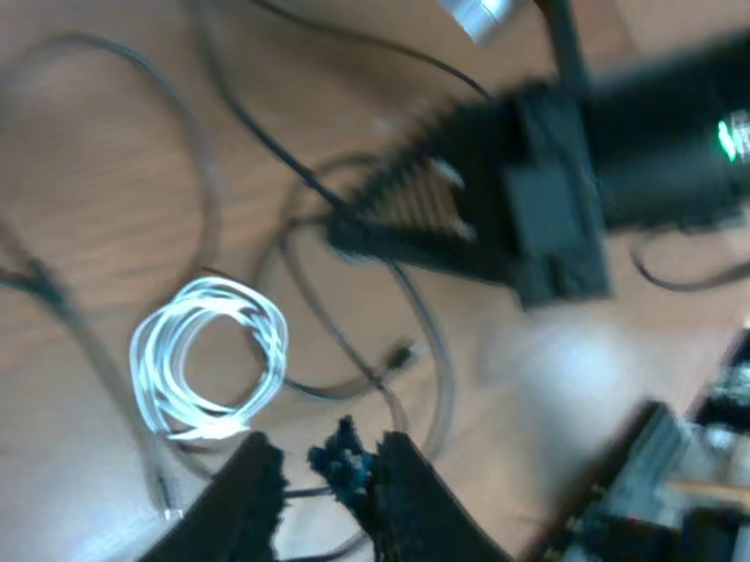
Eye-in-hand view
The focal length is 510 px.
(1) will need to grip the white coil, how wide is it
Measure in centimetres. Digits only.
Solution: 11
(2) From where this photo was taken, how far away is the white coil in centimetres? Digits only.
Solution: 37
